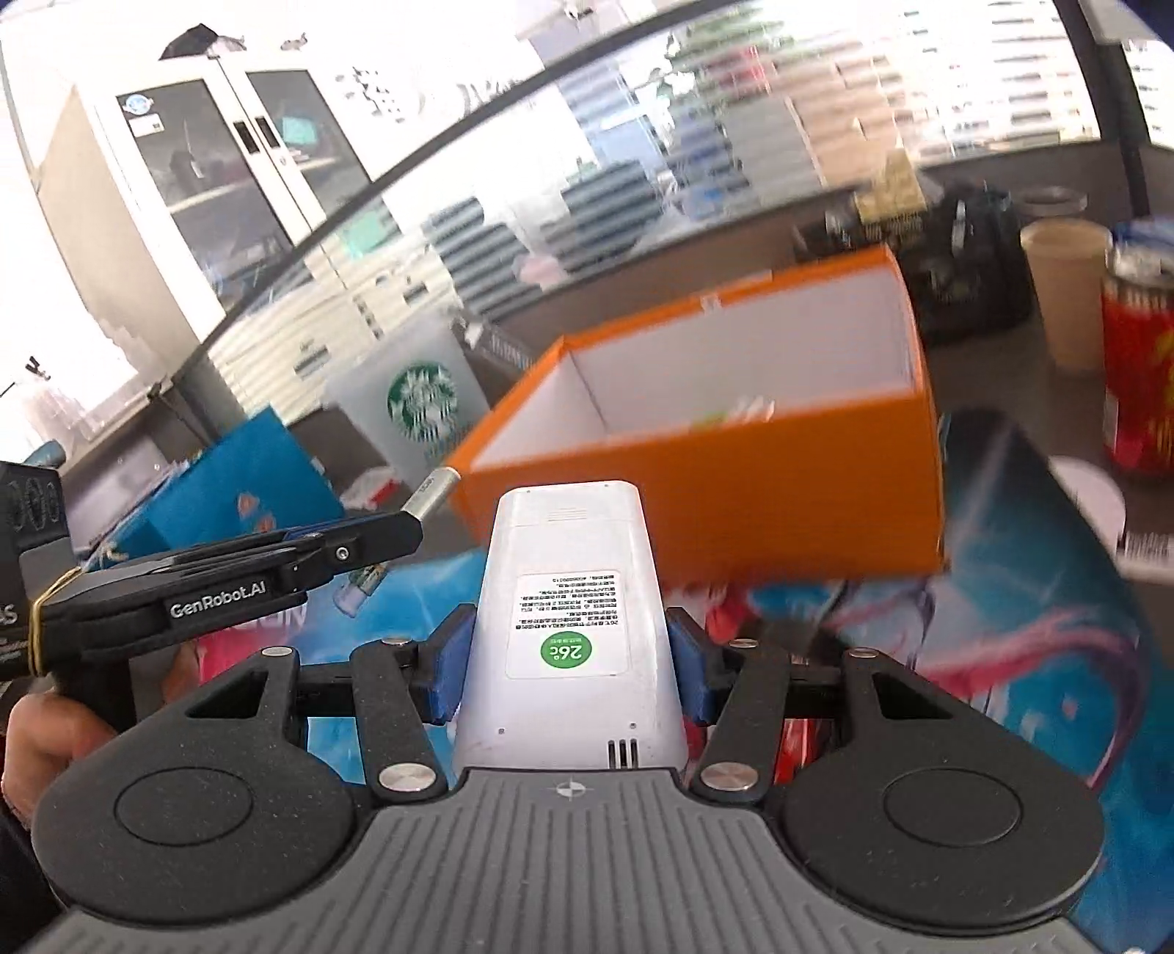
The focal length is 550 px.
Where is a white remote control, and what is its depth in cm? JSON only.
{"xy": [566, 610], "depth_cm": 12.1}
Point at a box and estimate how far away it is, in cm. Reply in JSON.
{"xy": [733, 499], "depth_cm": 24.8}
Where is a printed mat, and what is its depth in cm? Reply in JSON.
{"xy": [991, 624], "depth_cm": 18.5}
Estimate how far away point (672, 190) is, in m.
0.474
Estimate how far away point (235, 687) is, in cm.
7.2
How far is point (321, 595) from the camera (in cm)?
51.4
